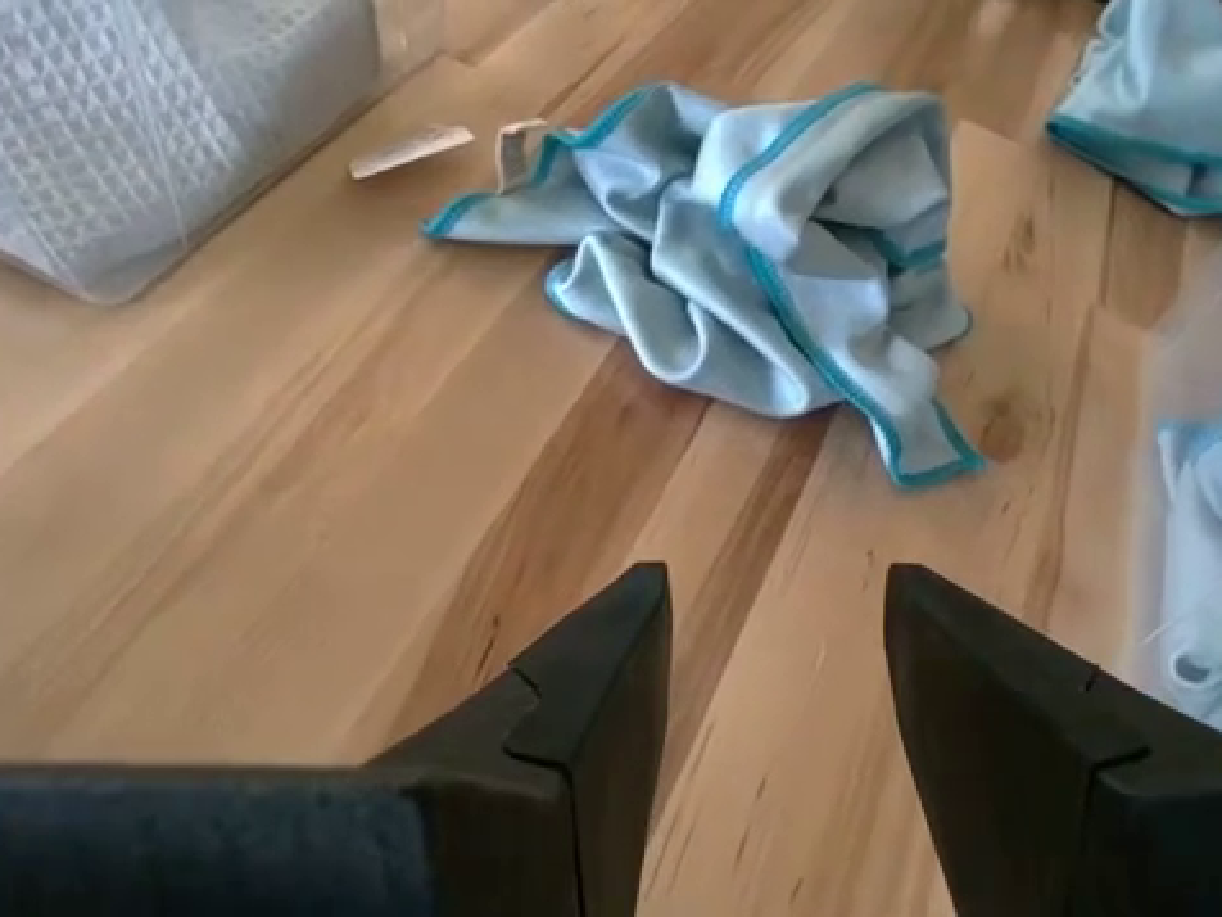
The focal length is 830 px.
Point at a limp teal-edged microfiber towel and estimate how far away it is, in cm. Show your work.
Location: (748, 219)
Edges: (685, 385), (809, 103)
Size in the image = √((809 − 685)² + (385 − 103)²) = 308 px
Physical size ≈ 11.1 cm
Distance = focal length × physical size / size in the image = 830 × 11.1 / 308 = 29.9 cm
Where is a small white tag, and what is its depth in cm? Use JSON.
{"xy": [435, 142], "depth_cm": 34.5}
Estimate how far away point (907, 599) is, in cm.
9.5
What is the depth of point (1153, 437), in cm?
34.7
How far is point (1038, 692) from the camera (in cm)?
6.9
